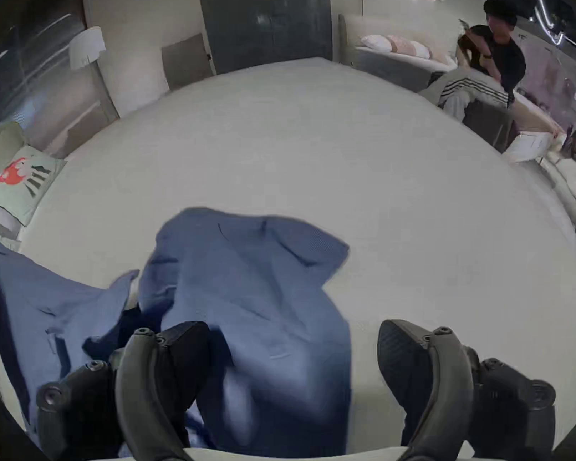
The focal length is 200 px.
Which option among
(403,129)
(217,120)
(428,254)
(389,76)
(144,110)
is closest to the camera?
(428,254)

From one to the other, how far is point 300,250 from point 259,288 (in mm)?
52

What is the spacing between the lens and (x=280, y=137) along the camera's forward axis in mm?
265

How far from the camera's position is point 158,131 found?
0.384m

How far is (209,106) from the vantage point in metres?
0.423

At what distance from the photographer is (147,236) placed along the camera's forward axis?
18.6 cm

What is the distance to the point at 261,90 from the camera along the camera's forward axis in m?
0.446

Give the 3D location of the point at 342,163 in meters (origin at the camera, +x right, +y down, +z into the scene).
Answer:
(0.061, -0.077, 0.217)

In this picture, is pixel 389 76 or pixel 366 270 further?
pixel 389 76

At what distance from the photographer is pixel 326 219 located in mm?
171

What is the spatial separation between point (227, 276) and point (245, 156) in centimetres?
15.2

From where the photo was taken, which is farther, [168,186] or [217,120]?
[217,120]

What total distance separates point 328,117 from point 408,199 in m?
0.201

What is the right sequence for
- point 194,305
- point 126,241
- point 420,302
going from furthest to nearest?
point 126,241
point 194,305
point 420,302

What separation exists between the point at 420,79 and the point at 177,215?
1.798 metres

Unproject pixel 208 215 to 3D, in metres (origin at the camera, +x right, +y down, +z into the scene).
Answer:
(-0.079, -0.015, 0.190)

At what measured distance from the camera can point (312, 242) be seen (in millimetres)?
159

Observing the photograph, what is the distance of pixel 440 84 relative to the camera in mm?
678

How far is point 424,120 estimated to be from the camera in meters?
0.284

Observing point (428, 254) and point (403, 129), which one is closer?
point (428, 254)

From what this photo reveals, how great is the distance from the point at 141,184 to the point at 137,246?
129mm

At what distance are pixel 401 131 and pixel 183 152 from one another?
34.6 centimetres

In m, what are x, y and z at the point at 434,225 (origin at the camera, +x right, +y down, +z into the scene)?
(0.134, -0.004, 0.154)
